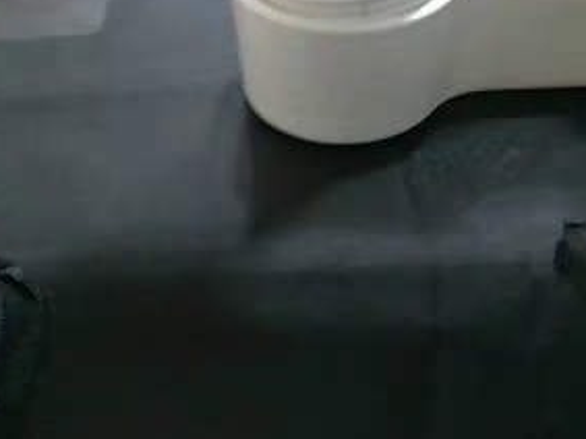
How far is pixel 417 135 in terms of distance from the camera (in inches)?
7.55

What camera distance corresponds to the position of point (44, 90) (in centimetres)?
20.7

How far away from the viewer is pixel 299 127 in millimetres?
188

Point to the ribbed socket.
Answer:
(342,19)

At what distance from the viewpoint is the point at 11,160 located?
0.620 ft

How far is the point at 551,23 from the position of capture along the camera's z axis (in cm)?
18.8

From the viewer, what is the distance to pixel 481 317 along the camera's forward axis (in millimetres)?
165

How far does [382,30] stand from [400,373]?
71 mm

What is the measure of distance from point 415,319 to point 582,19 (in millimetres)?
79

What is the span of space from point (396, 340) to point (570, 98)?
0.076 m

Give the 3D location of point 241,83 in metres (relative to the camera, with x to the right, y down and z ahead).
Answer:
(-0.013, -0.033, 0.206)

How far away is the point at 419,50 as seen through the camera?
0.182 meters

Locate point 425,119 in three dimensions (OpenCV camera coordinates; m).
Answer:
(0.031, -0.023, 0.196)

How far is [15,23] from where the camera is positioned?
0.229 metres
